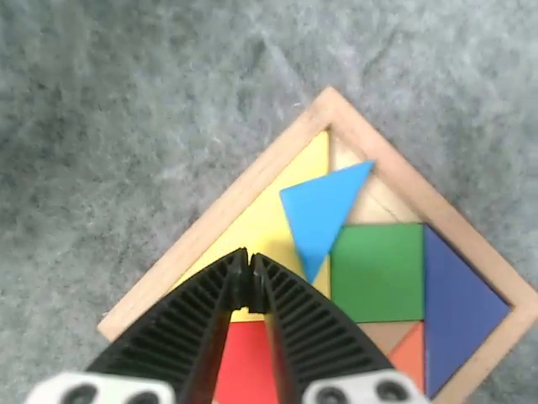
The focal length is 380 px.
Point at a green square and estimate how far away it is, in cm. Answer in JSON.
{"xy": [376, 271], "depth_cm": 14.7}
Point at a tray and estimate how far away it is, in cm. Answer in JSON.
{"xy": [221, 215], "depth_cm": 14.2}
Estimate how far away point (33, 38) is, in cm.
14.4
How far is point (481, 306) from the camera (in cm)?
15.0
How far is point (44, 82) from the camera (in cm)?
14.4
